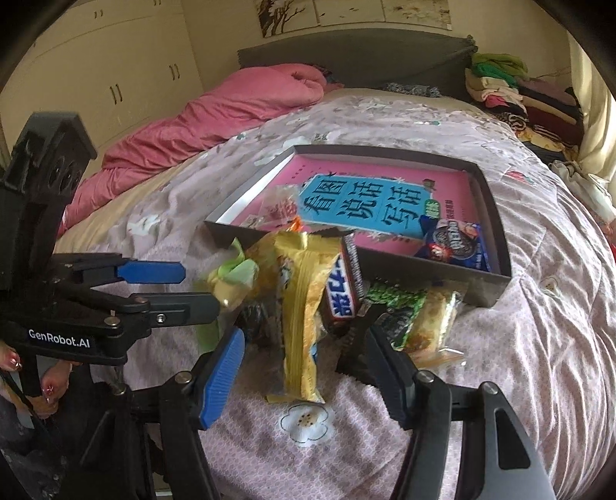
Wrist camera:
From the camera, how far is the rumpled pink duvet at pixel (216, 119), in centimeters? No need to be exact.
roughly 62 centimeters

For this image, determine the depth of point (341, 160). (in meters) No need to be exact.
roughly 0.35 meters

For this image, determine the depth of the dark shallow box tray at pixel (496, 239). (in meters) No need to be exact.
roughly 0.17 meters

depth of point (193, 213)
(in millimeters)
roughly 318 millimeters

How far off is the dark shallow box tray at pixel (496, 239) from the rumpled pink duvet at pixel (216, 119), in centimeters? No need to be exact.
roughly 80 centimeters

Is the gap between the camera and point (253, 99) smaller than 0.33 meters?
no

